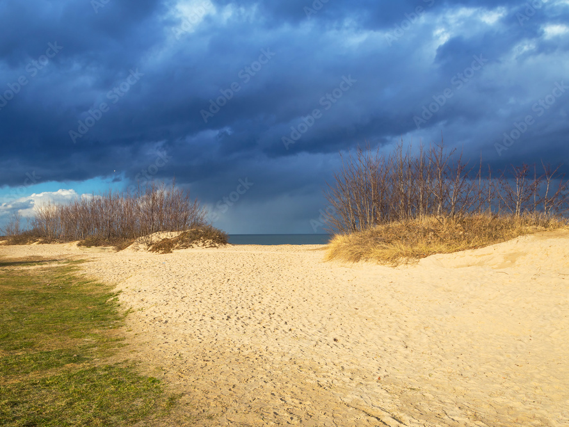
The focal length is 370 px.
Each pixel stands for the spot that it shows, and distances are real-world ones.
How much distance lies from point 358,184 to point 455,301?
810 cm

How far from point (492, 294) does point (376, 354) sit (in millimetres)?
3970

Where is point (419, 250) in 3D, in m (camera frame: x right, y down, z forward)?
(3.93, 1.09, 10.99)

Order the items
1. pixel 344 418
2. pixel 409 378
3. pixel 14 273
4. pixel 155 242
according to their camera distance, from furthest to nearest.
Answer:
pixel 155 242 → pixel 14 273 → pixel 409 378 → pixel 344 418

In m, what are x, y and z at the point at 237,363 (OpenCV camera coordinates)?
(-0.63, 2.01, 4.96)

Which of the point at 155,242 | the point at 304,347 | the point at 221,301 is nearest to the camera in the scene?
the point at 304,347

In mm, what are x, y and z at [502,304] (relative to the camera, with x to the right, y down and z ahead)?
(4372, 1826, 7597)

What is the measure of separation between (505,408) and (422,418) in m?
1.05

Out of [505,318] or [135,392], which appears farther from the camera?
[505,318]

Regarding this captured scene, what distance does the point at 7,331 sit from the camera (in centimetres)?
619

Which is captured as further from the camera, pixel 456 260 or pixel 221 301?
pixel 456 260

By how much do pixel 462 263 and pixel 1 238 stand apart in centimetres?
5086

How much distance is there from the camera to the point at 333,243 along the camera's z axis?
1420 cm

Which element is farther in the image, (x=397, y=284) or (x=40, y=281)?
(x=40, y=281)

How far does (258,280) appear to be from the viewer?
34.5 ft

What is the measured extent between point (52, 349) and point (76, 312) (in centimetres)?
284

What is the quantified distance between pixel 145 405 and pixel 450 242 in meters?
9.84

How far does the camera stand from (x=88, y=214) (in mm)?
35591

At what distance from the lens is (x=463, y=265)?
9.93 m

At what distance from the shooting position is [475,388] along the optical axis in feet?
14.6

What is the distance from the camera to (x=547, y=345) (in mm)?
6033

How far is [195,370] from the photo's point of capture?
4639 mm

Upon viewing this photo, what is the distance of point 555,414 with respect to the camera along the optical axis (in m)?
3.89
